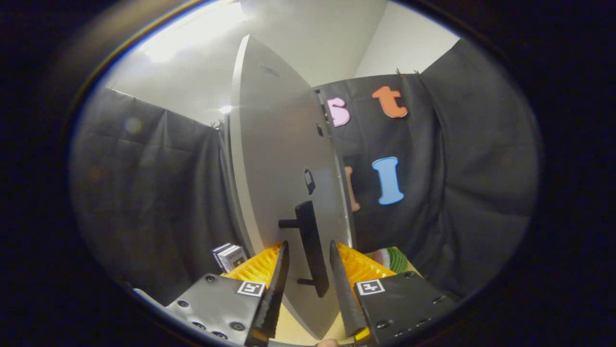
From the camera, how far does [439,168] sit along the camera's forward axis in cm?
70.1

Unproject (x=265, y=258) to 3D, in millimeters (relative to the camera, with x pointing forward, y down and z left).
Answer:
(107, 72, 37)

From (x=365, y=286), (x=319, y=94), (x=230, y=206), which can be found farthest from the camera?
(x=230, y=206)

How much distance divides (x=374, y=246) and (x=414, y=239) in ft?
0.92

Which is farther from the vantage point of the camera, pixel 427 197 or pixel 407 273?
pixel 427 197

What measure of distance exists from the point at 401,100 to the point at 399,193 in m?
0.64

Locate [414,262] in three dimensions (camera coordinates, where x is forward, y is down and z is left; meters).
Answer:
(0.814, 0.689, -0.740)

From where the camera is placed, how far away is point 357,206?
913 mm

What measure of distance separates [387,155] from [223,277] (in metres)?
0.92

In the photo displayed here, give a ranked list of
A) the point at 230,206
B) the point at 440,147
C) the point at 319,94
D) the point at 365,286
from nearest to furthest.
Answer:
the point at 365,286 < the point at 319,94 < the point at 440,147 < the point at 230,206

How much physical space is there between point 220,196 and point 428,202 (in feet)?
4.52

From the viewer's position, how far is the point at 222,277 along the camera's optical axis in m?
0.07

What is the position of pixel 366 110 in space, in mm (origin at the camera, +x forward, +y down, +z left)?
(822, -478, -324)

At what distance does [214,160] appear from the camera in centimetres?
100.2

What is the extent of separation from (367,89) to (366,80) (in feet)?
0.30

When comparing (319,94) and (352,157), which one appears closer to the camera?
(319,94)

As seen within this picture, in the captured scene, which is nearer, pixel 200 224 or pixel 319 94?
pixel 319 94

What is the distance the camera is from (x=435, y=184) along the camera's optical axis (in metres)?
0.72

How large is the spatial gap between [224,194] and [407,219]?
4.136ft

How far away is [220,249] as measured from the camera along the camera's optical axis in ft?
2.06

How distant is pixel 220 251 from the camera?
0.62 meters

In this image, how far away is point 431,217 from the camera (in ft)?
2.46

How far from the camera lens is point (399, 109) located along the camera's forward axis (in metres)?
0.75
